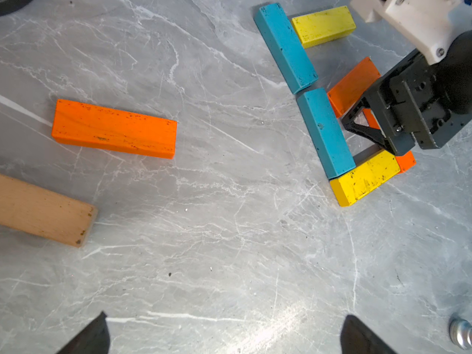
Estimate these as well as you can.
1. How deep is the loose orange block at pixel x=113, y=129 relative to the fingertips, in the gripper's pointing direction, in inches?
5.2 inches.
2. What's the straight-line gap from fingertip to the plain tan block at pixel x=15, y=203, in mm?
164 millimeters.
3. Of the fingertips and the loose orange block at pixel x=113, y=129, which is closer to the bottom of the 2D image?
The fingertips.
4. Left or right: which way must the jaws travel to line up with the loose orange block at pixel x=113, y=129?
Left.
